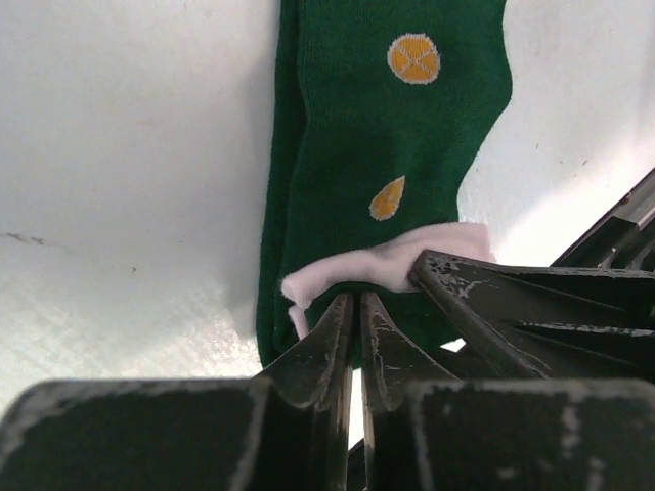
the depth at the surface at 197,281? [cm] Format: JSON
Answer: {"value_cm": 13.2}
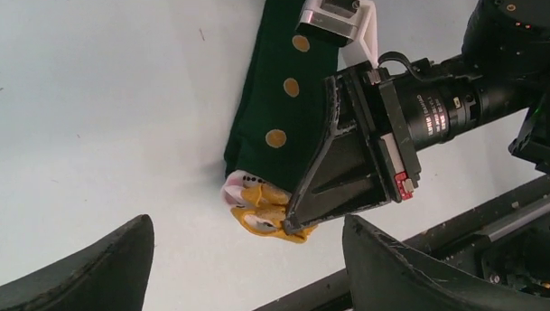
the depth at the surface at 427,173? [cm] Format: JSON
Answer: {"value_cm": 44.5}
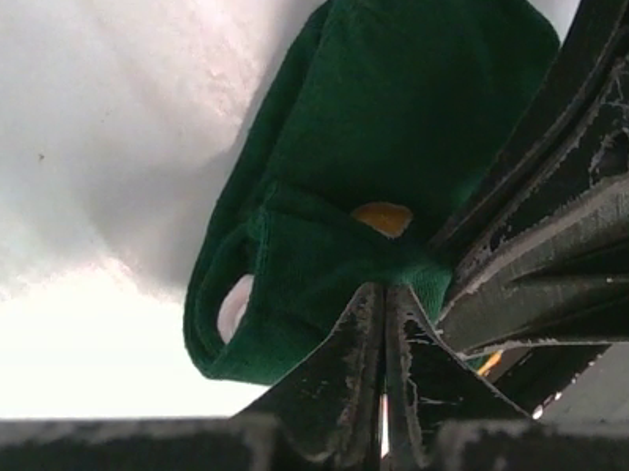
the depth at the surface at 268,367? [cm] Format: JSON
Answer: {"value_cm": 15.2}
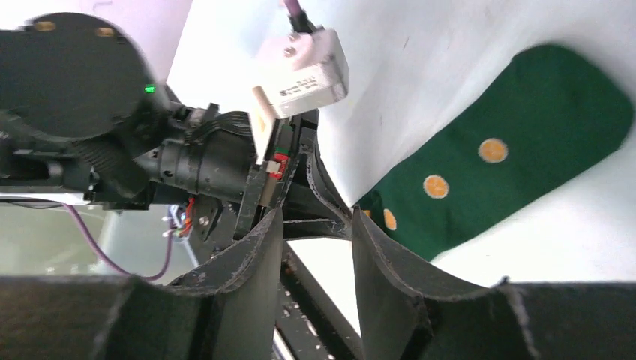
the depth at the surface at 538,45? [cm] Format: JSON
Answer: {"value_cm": 20.8}
